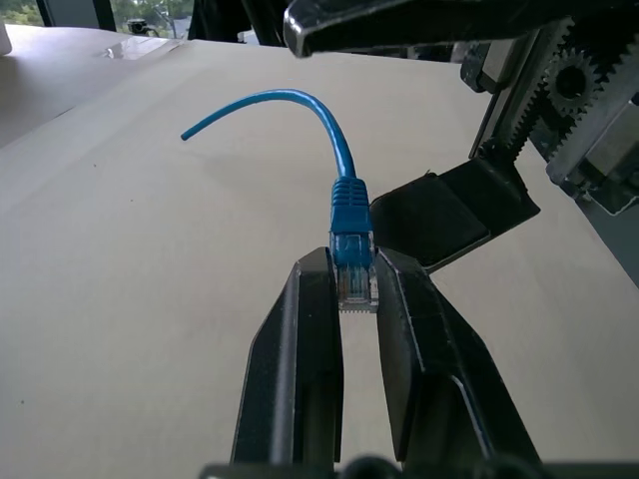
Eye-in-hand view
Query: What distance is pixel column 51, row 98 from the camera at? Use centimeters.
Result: 34.9 cm.
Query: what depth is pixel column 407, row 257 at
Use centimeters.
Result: 9.0 cm.
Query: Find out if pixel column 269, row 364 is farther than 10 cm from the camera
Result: No.
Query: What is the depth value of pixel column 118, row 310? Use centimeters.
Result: 16.7 cm.
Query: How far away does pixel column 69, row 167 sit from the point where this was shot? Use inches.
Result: 10.0 in.
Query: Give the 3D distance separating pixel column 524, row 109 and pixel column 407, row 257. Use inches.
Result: 2.5 in.
